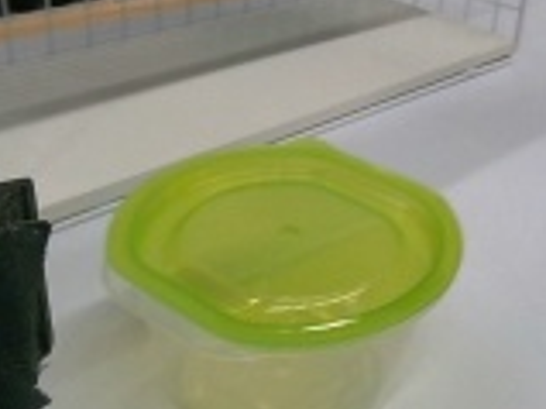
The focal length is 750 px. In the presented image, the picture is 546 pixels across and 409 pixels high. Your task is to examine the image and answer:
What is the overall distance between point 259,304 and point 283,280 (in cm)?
1.3

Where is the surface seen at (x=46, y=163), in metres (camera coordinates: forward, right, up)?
(0.349, -0.102, 0.019)

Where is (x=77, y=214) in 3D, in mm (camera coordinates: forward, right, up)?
(334, -85, -4)

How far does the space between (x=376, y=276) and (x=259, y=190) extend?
0.058 m

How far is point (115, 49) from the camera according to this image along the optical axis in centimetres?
47.6

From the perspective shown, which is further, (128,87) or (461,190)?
(128,87)

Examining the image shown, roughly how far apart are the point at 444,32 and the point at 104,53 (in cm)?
24.4

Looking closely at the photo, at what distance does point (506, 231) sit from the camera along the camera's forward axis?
0.341 meters

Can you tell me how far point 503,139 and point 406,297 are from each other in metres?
0.255

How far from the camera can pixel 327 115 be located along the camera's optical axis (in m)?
0.420

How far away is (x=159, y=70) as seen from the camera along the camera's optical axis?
451mm

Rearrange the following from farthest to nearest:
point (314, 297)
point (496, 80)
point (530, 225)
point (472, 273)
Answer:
point (496, 80)
point (530, 225)
point (472, 273)
point (314, 297)

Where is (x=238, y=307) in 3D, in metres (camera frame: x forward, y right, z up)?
(0.201, -0.009, -0.027)

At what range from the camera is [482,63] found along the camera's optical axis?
0.514 m

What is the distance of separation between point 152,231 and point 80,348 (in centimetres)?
6.6

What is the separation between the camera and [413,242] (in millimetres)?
225

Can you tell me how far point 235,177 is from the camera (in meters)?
0.255

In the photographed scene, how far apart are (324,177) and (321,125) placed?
0.551ft

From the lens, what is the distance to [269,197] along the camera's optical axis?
0.812 feet

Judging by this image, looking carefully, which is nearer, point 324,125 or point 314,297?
point 314,297

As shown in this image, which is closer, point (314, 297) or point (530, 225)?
point (314, 297)

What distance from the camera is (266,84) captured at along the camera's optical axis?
1.453 ft

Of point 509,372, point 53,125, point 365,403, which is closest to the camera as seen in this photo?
point 365,403
